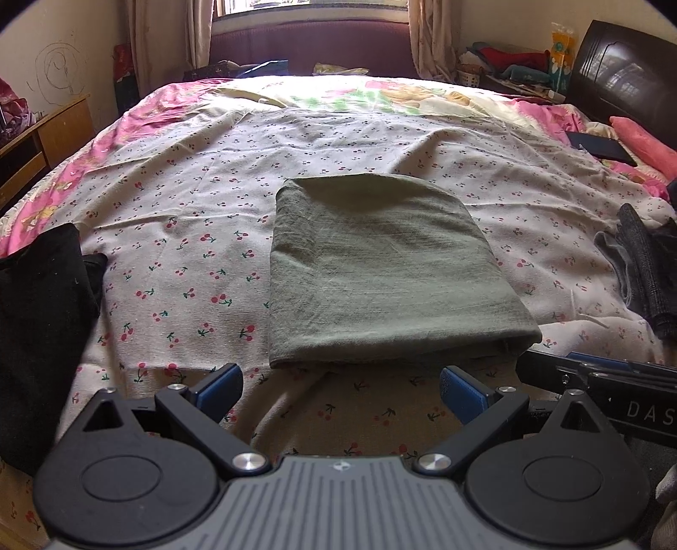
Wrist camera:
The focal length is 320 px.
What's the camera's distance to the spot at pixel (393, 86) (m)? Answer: The depth is 0.882 m.
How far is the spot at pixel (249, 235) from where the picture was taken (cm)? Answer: That's 31.1 cm.
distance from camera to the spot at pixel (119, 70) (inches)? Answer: It's roughly 60.5 in from the lens.
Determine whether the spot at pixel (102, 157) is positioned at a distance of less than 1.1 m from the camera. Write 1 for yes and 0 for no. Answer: 1
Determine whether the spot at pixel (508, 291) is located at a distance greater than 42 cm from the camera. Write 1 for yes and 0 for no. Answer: 0
